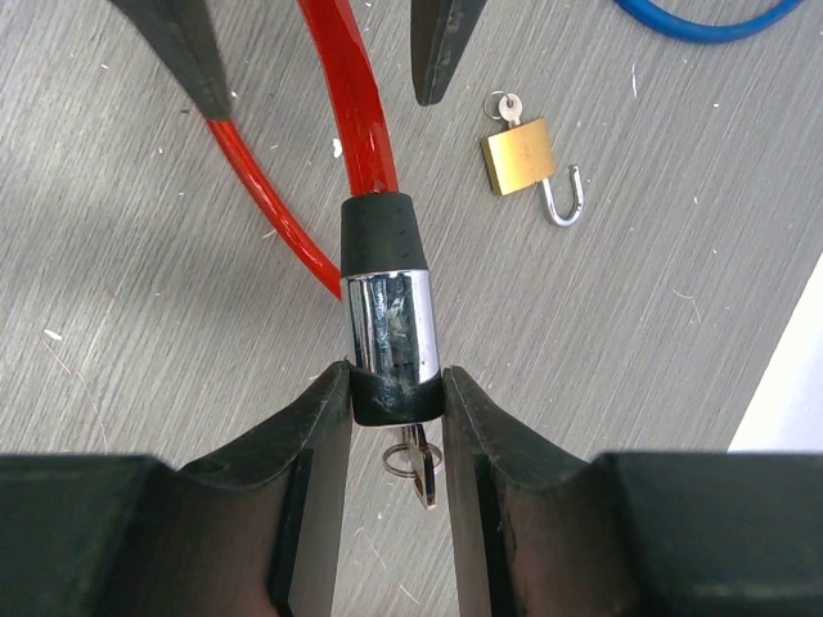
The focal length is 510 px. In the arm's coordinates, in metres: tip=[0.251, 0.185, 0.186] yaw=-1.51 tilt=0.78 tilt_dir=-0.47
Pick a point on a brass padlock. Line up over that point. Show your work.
Brass padlock: pixel (518, 153)
Going straight down, the gripper lands at: (270, 287)
Error right in the picture: about 0.161 m
Error up in the picture: about 0.081 m
Picture right, in the arm's axes = (cos(yaw), sin(yaw)) = (cos(-1.51), sin(-1.51)) = (0.061, -0.998)
Picture up, in the arm's axes = (-sin(yaw), cos(yaw)) = (0.998, 0.061)
Move = error right * picture right + error up * picture up = 0.161 * (0.061, -0.998) + 0.081 * (0.998, 0.061) = (0.091, -0.156) m
New position = tip + move = (0.251, 0.185) + (0.091, -0.156) = (0.342, 0.029) m
Distance to move = sqrt(0.091^2 + (-0.156)^2) = 0.181 m
Lined up to begin with (within 0.02 m)? 0.181 >= 0.02, so no
